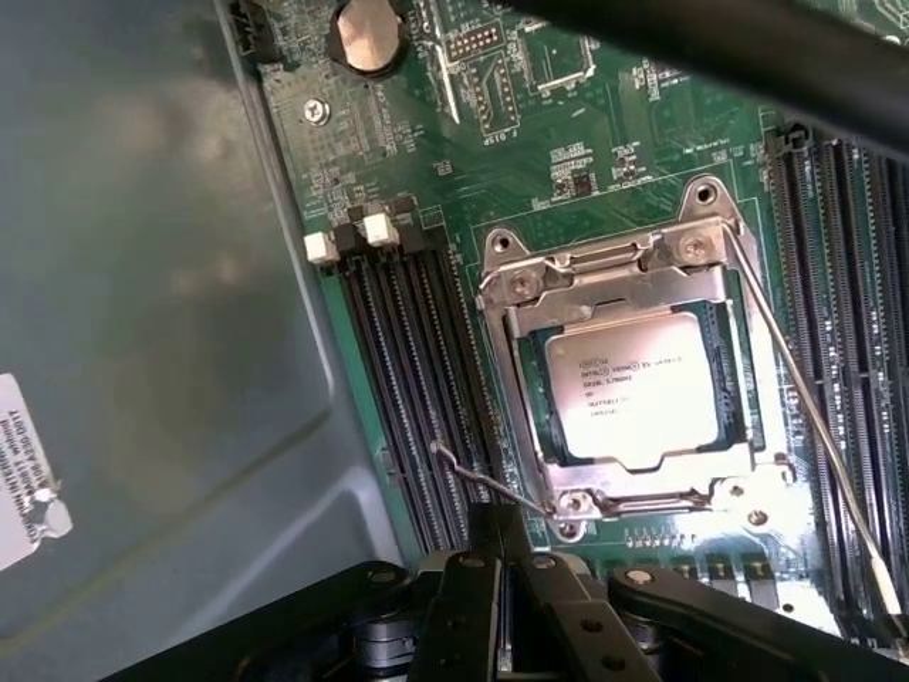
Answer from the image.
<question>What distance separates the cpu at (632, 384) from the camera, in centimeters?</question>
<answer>16</answer>
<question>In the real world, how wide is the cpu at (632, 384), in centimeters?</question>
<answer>4</answer>
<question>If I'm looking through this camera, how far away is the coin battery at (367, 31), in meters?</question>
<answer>0.16</answer>
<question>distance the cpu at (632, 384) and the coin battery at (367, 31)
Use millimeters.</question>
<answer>124</answer>
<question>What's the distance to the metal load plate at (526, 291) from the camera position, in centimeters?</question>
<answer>16</answer>
